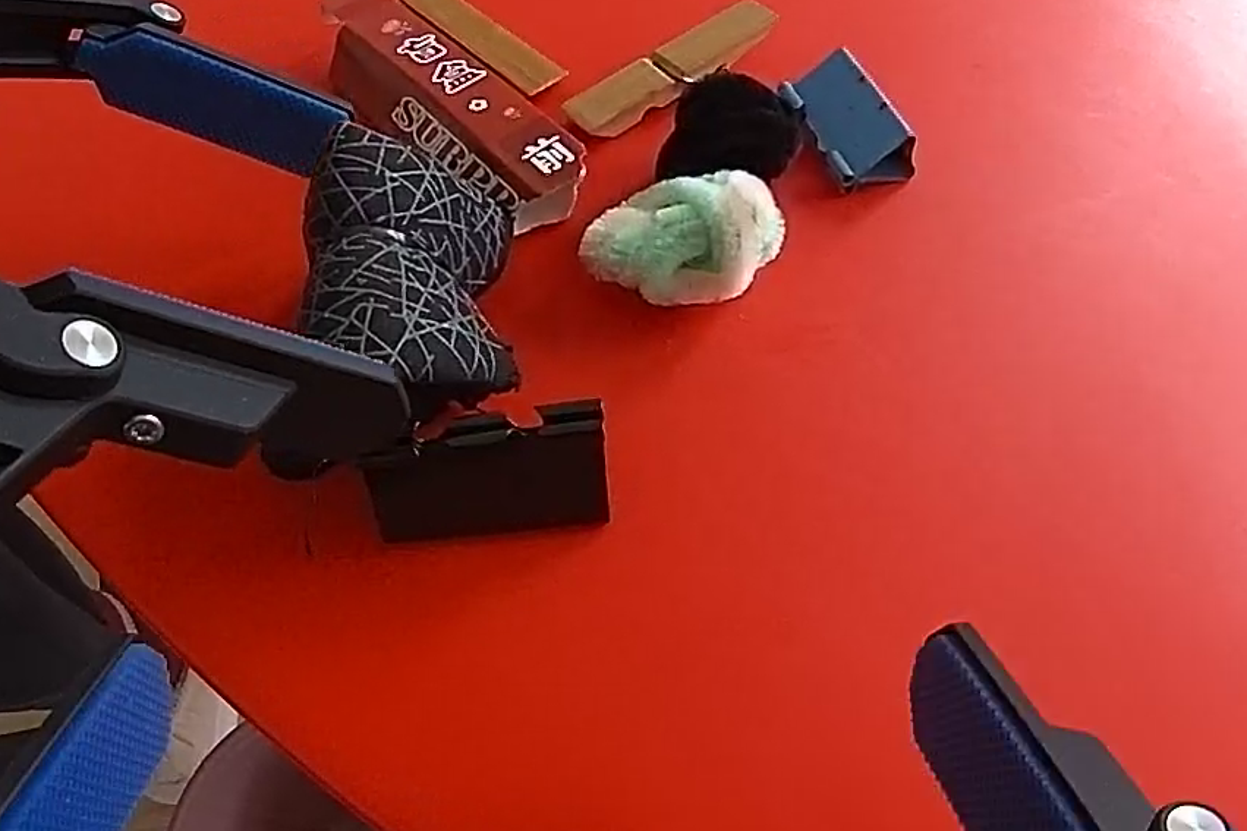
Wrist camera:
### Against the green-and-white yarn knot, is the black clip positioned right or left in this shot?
Left.

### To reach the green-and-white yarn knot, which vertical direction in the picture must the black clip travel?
Up.

